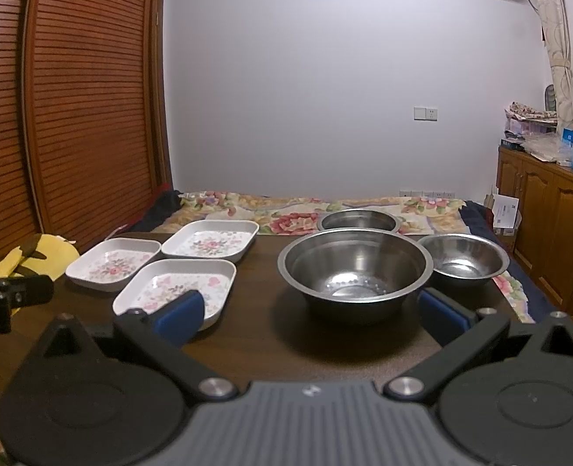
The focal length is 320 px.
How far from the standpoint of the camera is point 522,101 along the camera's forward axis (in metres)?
1.74

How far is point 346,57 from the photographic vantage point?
1.91 metres

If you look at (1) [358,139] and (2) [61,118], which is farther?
(1) [358,139]

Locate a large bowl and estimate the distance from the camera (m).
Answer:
(355, 268), 0.397 m

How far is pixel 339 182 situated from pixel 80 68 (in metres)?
1.78

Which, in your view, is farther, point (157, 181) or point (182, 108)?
point (182, 108)

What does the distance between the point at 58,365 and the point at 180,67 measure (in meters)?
2.52

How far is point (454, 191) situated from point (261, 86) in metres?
1.57

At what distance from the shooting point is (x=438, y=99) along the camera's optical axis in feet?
6.21

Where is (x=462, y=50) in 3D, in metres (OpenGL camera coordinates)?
(1.201, 1.265, -1.721)

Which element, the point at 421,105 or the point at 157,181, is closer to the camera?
the point at 157,181

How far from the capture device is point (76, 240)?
919 millimetres

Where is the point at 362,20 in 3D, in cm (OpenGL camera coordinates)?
(49.1, 142.9, -178.7)

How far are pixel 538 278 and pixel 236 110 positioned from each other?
2.24 meters

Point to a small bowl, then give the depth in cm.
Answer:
(464,261), 39.8 cm

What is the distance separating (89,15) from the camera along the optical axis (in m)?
0.80

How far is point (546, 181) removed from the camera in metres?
1.30

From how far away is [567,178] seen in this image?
110.1cm

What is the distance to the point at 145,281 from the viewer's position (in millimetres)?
394
